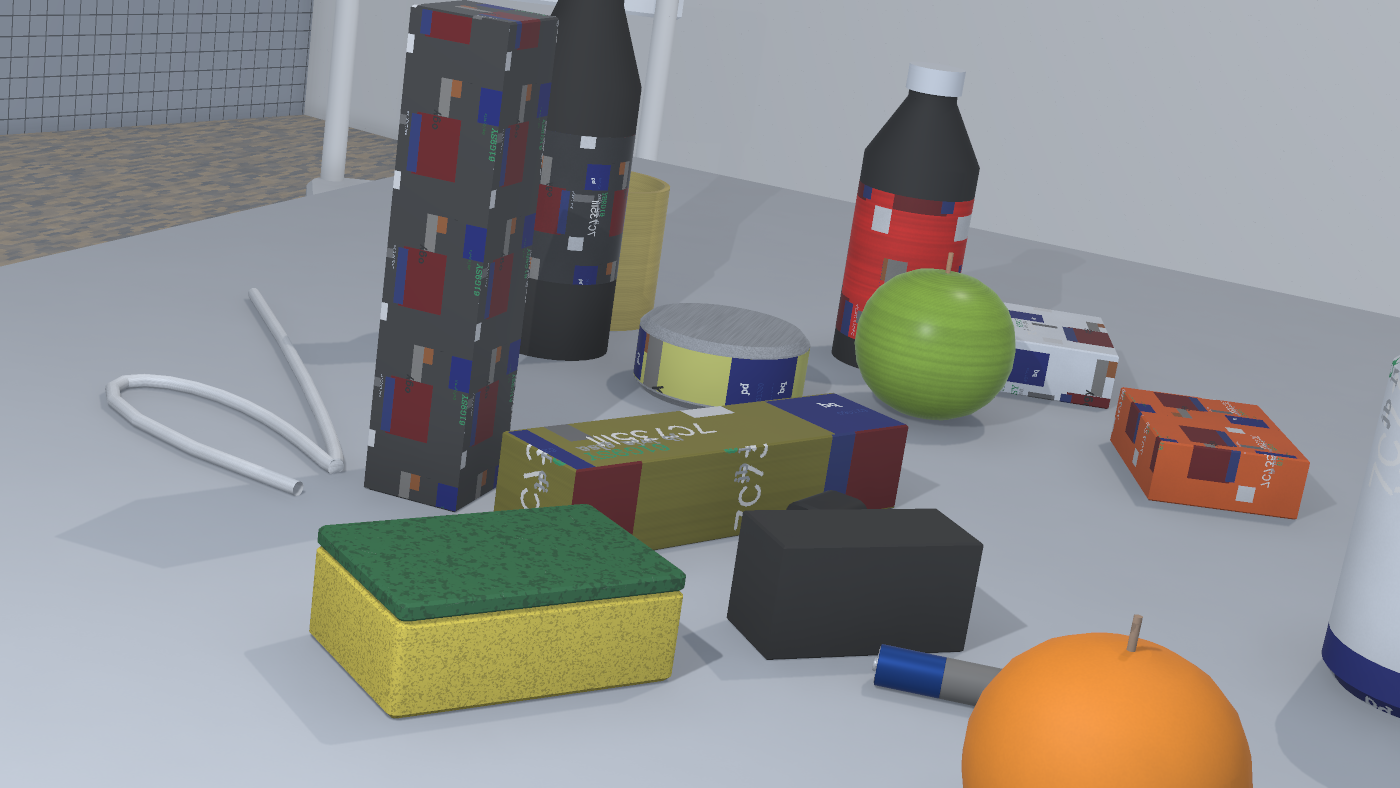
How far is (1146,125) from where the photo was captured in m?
4.150

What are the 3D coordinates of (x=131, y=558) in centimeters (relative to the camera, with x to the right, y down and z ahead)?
(-19.9, 5.8, 70.8)

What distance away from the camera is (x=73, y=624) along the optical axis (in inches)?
25.62

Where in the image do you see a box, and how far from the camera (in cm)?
(852, 582), 70.3 cm

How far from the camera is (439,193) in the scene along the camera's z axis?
76.6cm

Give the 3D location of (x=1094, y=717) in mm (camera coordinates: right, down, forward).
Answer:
(104, 86, 536)

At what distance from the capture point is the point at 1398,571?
28.26 inches

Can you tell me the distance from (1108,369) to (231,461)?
1.600 feet

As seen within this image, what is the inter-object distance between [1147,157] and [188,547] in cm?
364.8

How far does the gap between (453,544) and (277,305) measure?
42.5 cm

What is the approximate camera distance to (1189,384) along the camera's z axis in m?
1.158

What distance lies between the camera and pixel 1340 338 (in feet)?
4.376

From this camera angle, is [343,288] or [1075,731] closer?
[1075,731]

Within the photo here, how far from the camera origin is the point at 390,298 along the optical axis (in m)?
0.784

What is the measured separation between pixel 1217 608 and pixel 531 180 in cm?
32.3

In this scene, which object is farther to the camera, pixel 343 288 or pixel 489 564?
pixel 343 288

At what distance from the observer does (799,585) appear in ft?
2.280

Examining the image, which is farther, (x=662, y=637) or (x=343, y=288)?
(x=343, y=288)
